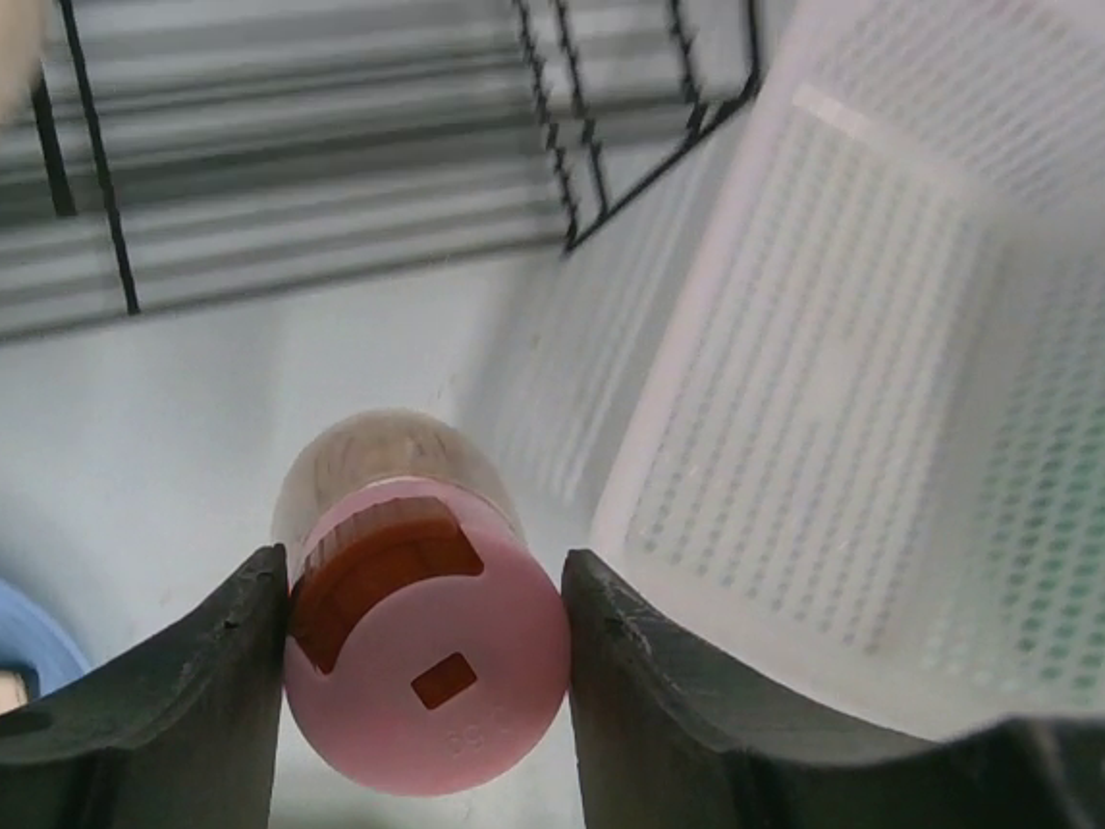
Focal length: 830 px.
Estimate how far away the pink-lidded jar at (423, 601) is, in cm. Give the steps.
Physical size ≈ 4.1 cm
Edge pixels: (293, 611), (557, 592)
Apparent size = √((557 - 293)² + (611 - 592)²) = 265 px
Depth = focal length × physical size / apparent size = 830 × 4.1 / 265 = 12.8 cm
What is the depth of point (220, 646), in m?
0.098
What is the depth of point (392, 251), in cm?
40.2
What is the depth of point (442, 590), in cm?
12.5
